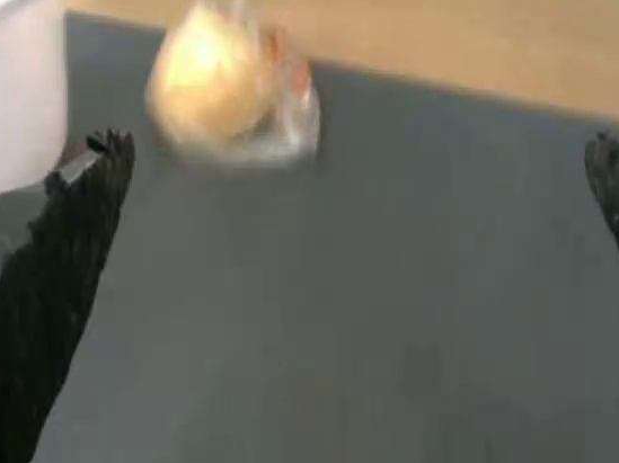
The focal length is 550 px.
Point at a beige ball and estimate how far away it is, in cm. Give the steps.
Pixel: (211, 82)
Opposite edges: (158, 56), (269, 110)
Size in the image = √((269 − 158)² + (110 − 56)²) = 123 px
Actual size ≈ 7.8 cm
Distance from the camera = focal length × actual size / size in the image = 550 × 7.8 / 123 = 34.9 cm
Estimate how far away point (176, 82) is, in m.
0.342
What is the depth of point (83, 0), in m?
0.560
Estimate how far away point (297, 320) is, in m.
0.264
